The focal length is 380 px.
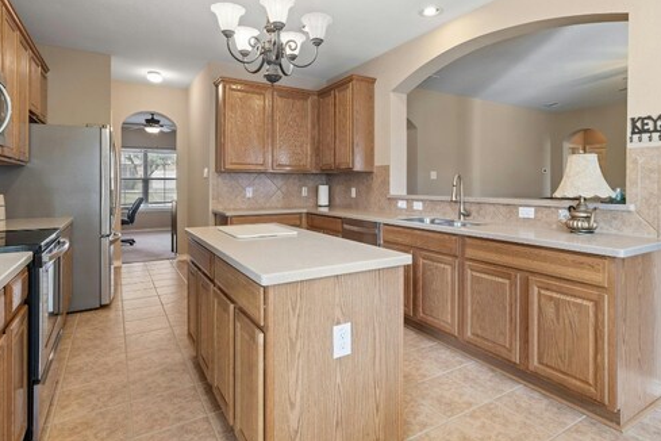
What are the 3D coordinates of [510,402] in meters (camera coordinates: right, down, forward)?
(0.98, 0.98, 2.09)

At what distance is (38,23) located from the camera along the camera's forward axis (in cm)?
340

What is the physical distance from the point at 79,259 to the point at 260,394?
9.83ft

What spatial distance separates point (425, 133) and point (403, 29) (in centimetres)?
275

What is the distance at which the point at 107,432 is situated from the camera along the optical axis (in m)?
1.91

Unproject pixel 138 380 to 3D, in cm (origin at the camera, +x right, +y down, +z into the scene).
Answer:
(-115, 95, 238)

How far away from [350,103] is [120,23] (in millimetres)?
2324

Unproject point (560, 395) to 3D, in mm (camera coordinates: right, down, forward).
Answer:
(1256, 946, 2086)

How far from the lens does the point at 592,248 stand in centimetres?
178

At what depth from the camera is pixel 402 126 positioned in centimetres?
411

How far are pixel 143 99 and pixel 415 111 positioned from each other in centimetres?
416

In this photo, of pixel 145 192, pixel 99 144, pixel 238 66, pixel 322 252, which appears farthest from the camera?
pixel 145 192

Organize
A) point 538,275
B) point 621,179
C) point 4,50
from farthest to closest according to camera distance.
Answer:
point 621,179, point 4,50, point 538,275

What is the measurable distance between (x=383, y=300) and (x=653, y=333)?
1.57 metres

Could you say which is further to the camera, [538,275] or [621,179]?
[621,179]

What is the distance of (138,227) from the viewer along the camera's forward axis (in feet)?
32.1

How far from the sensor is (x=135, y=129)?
945 centimetres

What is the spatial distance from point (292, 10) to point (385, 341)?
277 cm

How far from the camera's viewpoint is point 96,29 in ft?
11.6

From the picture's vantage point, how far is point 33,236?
2.05 metres

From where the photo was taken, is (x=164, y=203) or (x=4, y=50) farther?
(x=164, y=203)

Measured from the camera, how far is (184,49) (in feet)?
13.3

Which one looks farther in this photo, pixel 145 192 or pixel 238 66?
pixel 145 192
